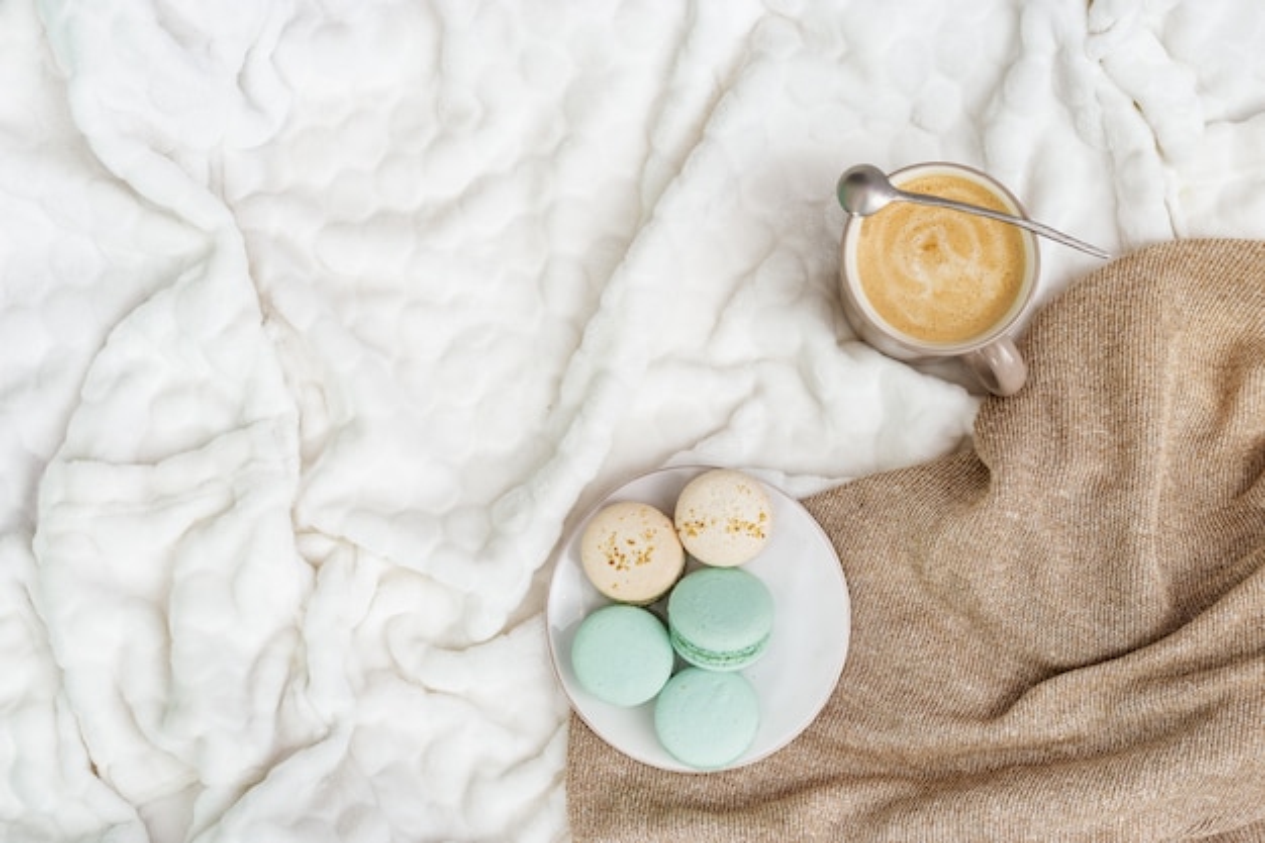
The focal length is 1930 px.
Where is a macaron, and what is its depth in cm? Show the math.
Pixel: (706, 718)
Endpoints: (655, 722), (758, 712)
Span in the image = sqrt((758 - 655)^2 + (722 - 712)^2) = 103 px
Real span ≈ 4.3 cm
Distance from the camera = focal length * real span / span in the image = 1930 * 4.3 / 103 = 80.6 cm
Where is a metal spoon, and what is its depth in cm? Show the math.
Pixel: (884, 193)
Endpoints: (839, 182), (1110, 255)
Span in the image = sqrt((1110 - 839)^2 + (255 - 182)^2) = 281 px
Real span ≈ 12.0 cm
Distance from the camera = focal length * real span / span in the image = 1930 * 12.0 / 281 = 82.4 cm
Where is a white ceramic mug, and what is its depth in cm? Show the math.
Pixel: (942, 277)
Endpoints: (890, 176), (1017, 391)
Span in the image = sqrt((1017 - 890)^2 + (391 - 176)^2) = 250 px
Real span ≈ 10.8 cm
Distance from the camera = focal length * real span / span in the image = 1930 * 10.8 / 250 = 83.4 cm
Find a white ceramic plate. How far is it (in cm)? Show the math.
Pixel: (789, 645)
Endpoints: (550, 637), (849, 617)
Span in the image = sqrt((849 - 550)^2 + (637 - 617)^2) = 300 px
Real span ≈ 13.1 cm
Distance from the camera = focal length * real span / span in the image = 1930 * 13.1 / 300 = 84.3 cm
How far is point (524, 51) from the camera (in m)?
0.92
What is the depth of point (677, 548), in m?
0.83
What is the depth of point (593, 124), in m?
0.90
